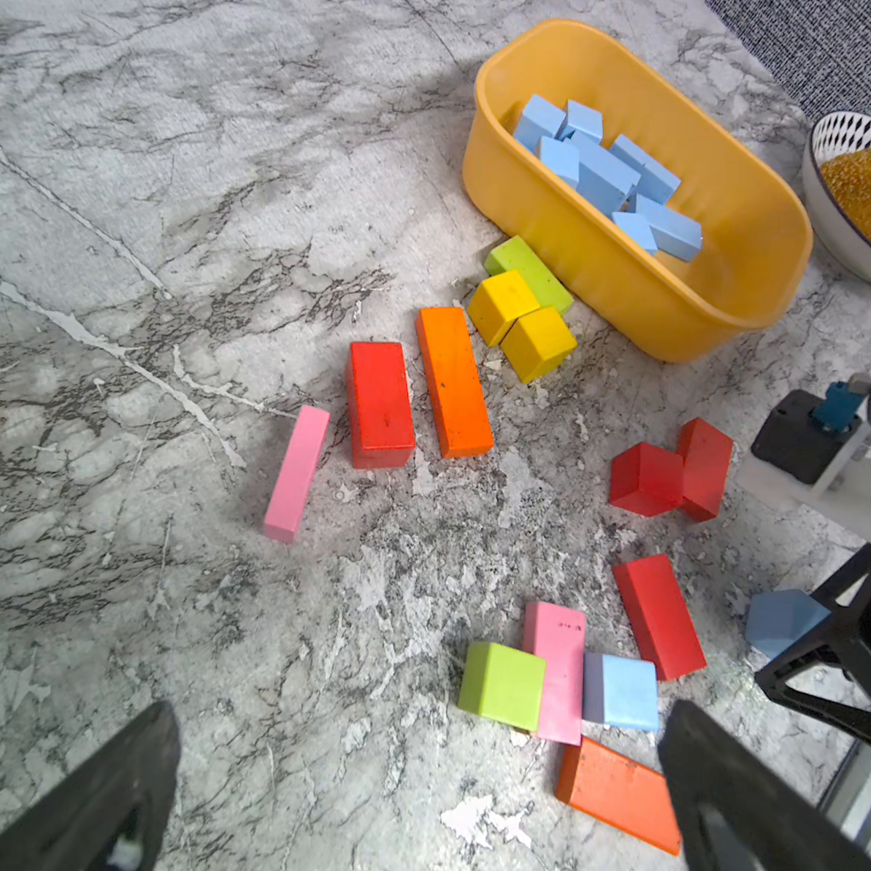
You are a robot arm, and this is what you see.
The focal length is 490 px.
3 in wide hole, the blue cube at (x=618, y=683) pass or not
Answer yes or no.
Yes
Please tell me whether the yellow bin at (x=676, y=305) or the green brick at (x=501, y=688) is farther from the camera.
The yellow bin is more distant.
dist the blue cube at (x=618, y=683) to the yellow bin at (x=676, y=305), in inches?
roughly 8 in
